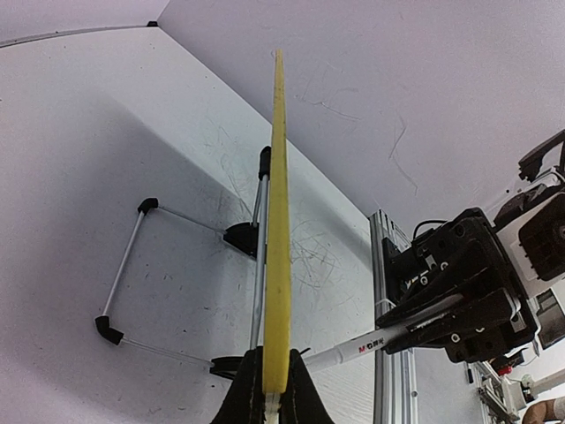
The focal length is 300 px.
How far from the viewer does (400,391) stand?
0.375 meters

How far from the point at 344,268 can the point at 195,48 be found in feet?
1.929

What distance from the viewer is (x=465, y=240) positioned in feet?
0.553

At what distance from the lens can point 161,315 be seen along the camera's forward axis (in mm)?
239

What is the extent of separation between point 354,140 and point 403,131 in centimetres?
12.0

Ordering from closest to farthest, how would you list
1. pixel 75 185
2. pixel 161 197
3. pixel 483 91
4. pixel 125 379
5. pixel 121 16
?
pixel 125 379 → pixel 75 185 → pixel 161 197 → pixel 121 16 → pixel 483 91

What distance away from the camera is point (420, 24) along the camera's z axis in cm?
50.1

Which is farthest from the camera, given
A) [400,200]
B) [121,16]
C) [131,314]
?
[400,200]

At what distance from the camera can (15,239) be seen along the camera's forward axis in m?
0.177

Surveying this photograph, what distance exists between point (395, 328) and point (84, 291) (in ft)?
0.736

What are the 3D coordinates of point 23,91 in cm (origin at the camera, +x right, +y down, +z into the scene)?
(-29.3, -13.4, 24.7)

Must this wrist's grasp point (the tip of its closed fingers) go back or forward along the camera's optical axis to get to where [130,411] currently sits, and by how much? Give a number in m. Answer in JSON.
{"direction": "forward", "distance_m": 0.075}

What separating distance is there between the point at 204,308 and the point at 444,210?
26.83 inches

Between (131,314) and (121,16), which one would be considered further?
(121,16)

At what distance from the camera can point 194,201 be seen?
353 millimetres

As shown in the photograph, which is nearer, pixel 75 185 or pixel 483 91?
pixel 75 185

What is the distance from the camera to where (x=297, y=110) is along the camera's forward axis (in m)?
0.667

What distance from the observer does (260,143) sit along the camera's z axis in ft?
1.856

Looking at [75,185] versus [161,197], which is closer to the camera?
[75,185]

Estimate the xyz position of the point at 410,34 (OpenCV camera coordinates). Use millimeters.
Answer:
(284, -363, 518)

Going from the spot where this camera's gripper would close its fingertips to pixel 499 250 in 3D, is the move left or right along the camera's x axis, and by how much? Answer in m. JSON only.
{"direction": "right", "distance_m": 0.147}

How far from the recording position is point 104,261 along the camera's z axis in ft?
0.752

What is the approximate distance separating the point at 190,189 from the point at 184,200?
0.023 meters

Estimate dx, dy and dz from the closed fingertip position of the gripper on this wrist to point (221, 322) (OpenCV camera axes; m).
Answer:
(-0.053, 0.062, 0.184)

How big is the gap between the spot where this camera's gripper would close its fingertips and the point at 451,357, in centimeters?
15.9

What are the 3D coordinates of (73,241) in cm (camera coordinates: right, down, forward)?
(-17.3, 3.0, 21.8)
